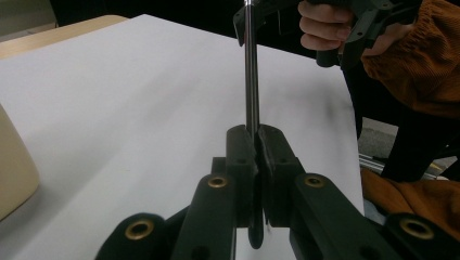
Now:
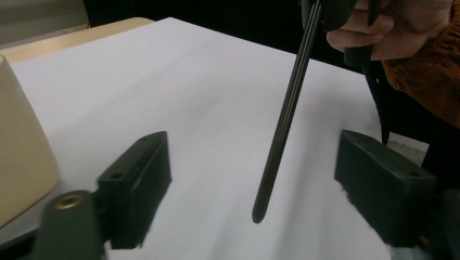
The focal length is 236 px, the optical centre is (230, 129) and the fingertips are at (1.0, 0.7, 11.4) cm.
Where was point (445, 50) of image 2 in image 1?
[408, 49]
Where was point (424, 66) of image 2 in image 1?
[391, 61]
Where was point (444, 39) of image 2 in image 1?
[408, 40]
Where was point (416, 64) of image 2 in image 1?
[384, 59]
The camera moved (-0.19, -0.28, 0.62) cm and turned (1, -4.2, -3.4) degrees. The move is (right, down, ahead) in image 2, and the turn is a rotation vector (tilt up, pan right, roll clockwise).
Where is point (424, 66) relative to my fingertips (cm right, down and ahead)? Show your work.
In image 1: (391, 61)
Lens distortion: small
Without the rotation = (391, 61) rotated by (-1, 4.2, 3.4) degrees = (421, 72)
Disparity in y = 72 - 66 = 6 px, too small to triangulate
Depth ≈ 23.4 cm
Right of the camera ≈ 19.5 cm
Down from the camera ≈ -6.4 cm
Offset = (right, down, depth) - fingertips = (19.5, -6.4, 23.4) - (1.0, 0.7, 11.4) = (18.5, -7.1, 12.0) cm
Between the fingers? no
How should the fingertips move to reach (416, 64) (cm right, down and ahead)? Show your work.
In image 1: (384, 59)
Lens distortion: small
Without the rotation = (384, 59) rotated by (-1, 4.2, 3.4) degrees = (413, 70)
Disparity in y = 70 - 64 = 6 px, too small to triangulate
Depth ≈ 23.6 cm
Right of the camera ≈ 18.8 cm
Down from the camera ≈ -6.6 cm
Offset = (right, down, depth) - fingertips = (18.8, -6.6, 23.6) - (1.0, 0.7, 11.4) = (17.8, -7.3, 12.2) cm
Between the fingers? no
